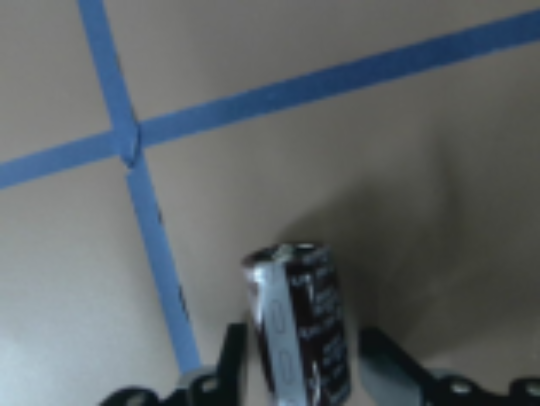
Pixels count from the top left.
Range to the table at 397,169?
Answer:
Around 138 millimetres
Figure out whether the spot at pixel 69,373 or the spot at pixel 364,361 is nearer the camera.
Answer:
The spot at pixel 364,361
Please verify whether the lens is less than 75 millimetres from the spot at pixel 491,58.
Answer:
No
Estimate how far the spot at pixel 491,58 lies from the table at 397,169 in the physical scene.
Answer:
Around 47 millimetres
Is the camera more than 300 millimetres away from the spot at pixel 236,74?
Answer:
No
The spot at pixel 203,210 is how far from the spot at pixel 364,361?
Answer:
Around 82 millimetres
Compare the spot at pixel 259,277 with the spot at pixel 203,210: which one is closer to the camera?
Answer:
The spot at pixel 259,277
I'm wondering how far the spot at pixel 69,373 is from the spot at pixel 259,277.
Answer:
Around 110 millimetres
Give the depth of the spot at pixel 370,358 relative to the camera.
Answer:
Around 136 millimetres
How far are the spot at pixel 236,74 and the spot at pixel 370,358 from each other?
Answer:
Around 112 millimetres
